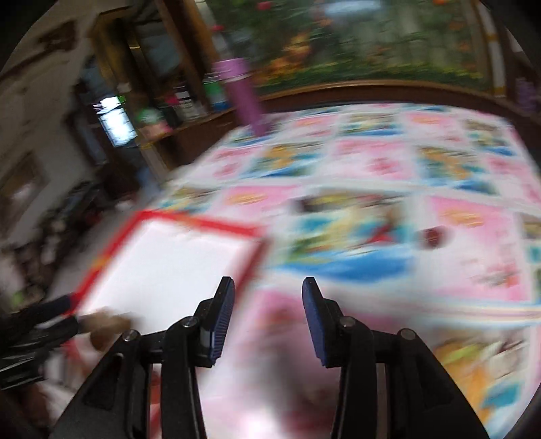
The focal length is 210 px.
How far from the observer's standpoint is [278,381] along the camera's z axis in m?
0.122

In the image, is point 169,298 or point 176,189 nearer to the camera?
point 169,298

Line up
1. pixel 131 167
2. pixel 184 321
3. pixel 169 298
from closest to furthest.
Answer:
pixel 184 321 → pixel 169 298 → pixel 131 167

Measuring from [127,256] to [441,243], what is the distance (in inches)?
16.77

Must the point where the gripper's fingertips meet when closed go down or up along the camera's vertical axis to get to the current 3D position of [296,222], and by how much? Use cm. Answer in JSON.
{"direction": "up", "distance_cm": 4.4}

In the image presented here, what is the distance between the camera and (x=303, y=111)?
53.9 centimetres

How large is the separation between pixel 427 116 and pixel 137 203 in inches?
131.37

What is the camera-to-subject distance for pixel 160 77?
1.524 metres

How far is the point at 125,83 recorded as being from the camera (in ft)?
4.190

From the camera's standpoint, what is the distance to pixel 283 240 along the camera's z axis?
222 millimetres

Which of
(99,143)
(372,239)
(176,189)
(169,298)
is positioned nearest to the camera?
(372,239)

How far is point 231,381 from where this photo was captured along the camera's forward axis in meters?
0.129

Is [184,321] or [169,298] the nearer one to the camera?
[184,321]

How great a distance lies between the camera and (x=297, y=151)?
0.365 meters

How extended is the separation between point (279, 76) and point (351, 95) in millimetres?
474

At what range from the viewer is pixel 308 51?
88.0 cm

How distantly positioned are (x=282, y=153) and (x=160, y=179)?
200.8 cm

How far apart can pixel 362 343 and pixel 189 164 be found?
6.756ft

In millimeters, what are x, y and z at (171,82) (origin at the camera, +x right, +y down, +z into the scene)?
(-937, -1418, 1496)

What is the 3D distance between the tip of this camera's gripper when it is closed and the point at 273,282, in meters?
0.060

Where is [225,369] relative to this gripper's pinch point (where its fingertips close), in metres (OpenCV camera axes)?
(-0.036, 0.077, 0.009)

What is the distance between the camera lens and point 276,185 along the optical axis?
302 millimetres

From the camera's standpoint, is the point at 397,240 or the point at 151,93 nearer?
the point at 397,240

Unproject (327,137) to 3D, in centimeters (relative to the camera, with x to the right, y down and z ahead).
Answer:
(11.8, -18.0, 37.4)

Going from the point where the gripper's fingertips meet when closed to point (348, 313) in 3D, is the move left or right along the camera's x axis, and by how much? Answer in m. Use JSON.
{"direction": "right", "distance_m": 0.061}

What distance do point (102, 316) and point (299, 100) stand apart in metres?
1.322

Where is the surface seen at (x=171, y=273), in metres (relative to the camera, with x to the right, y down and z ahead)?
(-0.117, 0.055, 0.231)
